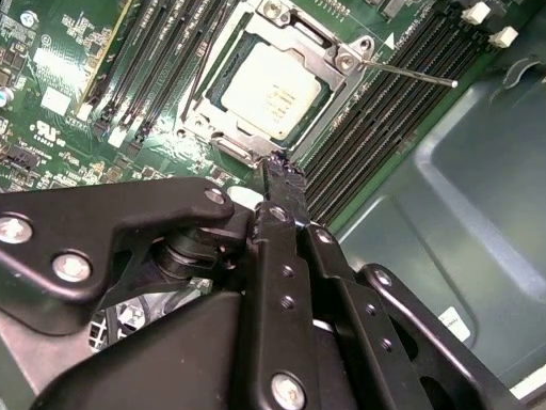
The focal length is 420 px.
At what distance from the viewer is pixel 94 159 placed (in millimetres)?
241

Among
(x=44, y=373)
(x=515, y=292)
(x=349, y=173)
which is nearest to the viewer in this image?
(x=44, y=373)

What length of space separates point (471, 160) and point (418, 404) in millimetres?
172

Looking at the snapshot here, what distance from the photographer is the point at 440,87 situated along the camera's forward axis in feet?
0.773

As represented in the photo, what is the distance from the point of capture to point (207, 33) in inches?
8.32

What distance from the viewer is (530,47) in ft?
0.717

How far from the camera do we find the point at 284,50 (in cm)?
21.4

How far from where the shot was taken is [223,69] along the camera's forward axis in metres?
0.220

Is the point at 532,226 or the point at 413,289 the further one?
the point at 413,289

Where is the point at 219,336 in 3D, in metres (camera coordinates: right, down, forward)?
(-0.010, 0.024, 0.077)

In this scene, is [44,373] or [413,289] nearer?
[44,373]

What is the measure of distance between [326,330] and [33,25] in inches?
8.14

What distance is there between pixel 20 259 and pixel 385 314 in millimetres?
75

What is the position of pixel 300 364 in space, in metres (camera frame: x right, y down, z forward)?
(0.004, 0.027, 0.070)

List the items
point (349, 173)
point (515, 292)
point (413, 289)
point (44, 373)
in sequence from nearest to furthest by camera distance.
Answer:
point (44, 373), point (515, 292), point (413, 289), point (349, 173)

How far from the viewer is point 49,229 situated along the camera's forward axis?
2.86 inches

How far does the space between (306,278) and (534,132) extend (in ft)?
0.506

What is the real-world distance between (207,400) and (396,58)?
208 millimetres

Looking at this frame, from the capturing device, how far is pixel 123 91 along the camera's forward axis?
0.219 metres

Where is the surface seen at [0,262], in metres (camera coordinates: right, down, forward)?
(-0.042, 0.009, 0.062)

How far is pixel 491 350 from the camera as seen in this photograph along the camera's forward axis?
15.7 cm

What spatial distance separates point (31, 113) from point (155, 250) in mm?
168

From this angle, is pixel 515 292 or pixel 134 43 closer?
pixel 515 292
